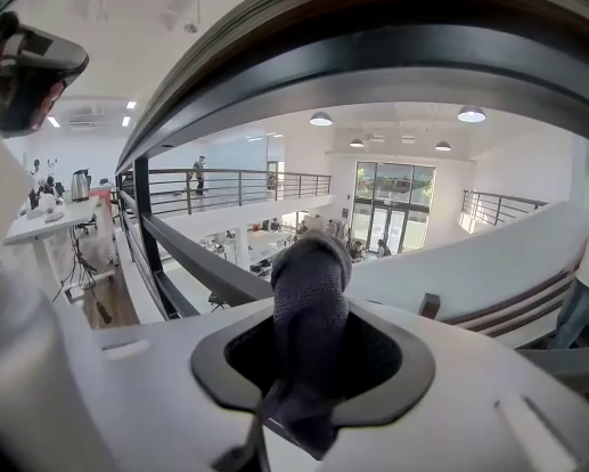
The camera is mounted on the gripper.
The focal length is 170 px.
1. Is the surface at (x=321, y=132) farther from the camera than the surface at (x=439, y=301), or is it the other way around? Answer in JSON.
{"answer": "surface at (x=321, y=132)"}
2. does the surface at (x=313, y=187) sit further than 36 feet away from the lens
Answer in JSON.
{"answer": false}
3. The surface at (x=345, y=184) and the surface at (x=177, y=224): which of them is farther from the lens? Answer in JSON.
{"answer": "surface at (x=345, y=184)"}
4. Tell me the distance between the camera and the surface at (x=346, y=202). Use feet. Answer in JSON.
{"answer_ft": 23.6}
